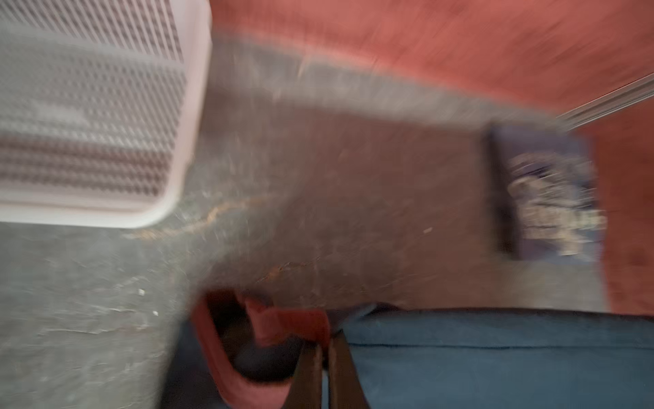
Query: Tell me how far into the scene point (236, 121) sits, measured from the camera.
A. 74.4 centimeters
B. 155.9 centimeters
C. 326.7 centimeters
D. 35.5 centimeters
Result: D
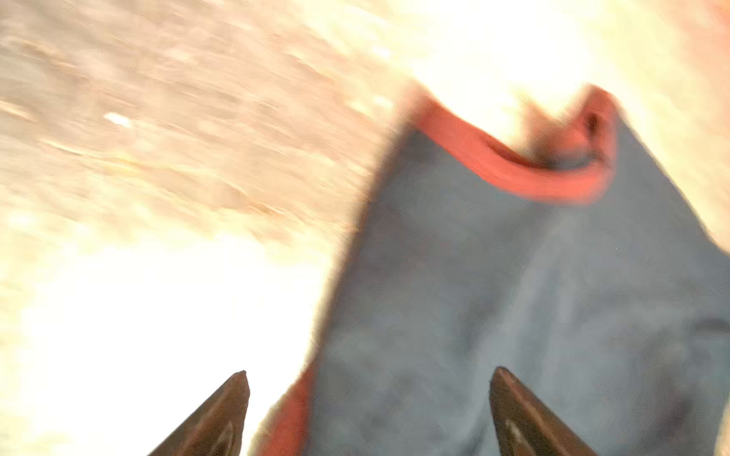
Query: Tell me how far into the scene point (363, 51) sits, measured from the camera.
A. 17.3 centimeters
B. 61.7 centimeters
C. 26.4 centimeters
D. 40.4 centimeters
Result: A
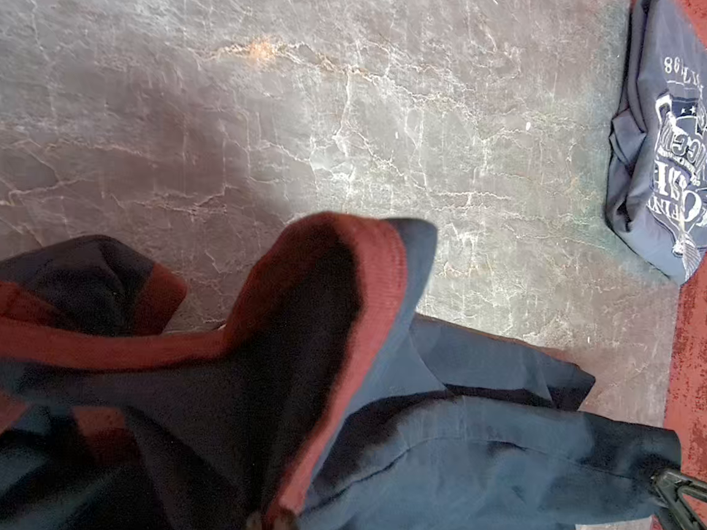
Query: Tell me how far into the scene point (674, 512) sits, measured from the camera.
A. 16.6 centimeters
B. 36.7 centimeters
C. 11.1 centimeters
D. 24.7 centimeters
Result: B
